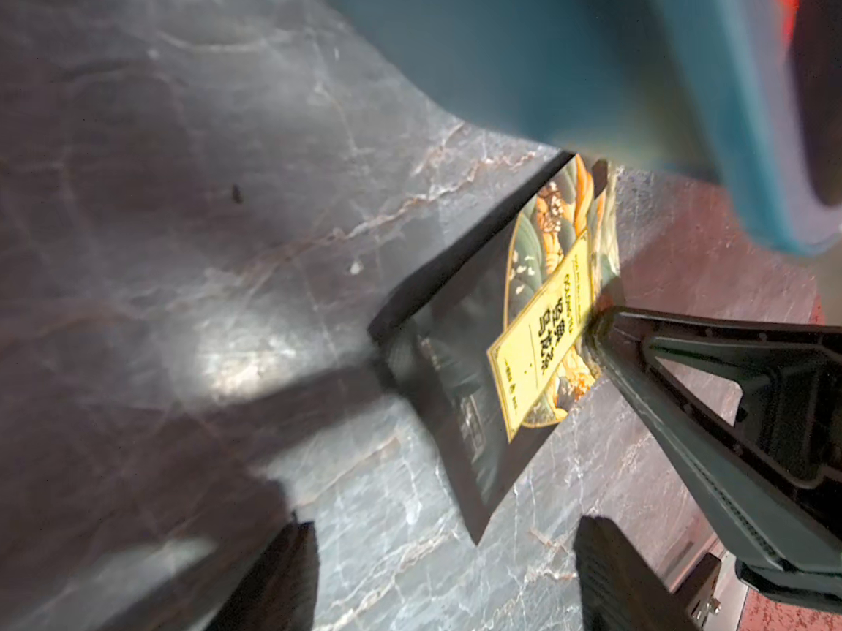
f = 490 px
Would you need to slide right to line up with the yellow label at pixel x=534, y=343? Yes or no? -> Yes.
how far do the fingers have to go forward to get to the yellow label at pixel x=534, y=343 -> 5.1cm.
